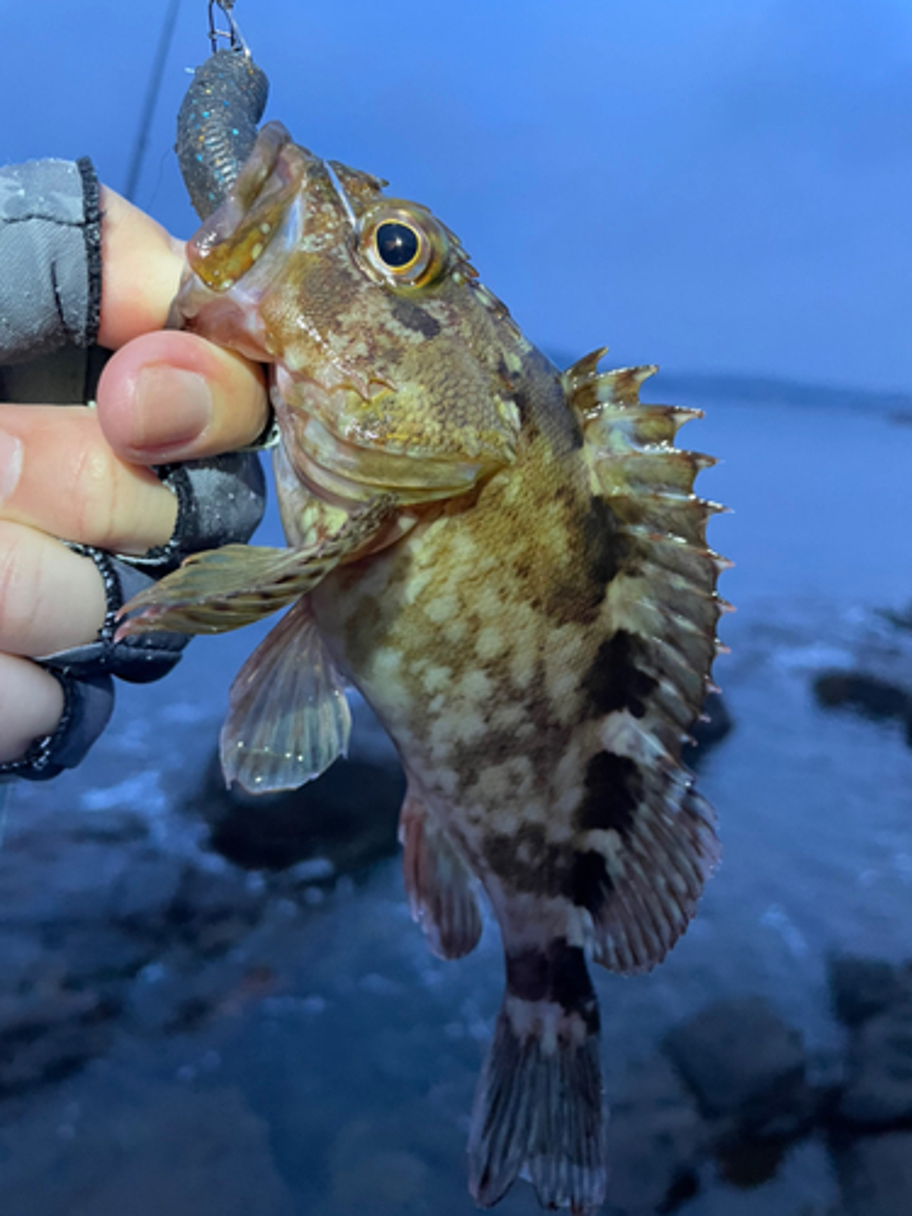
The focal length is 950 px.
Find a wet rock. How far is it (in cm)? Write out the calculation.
Pixel: (307, 818)
Opposite edges: (190, 811), (400, 806)
Size in the image = sqrt((400 - 190)^2 + (811 - 806)^2) = 210 px
Physical size: about 50.0 cm
Distance from the camera = focal length * physical size / size in the image = 950 * 50.0 / 210 = 226.2 cm
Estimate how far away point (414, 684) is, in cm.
93.5
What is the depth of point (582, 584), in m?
0.945
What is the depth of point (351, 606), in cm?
91.6
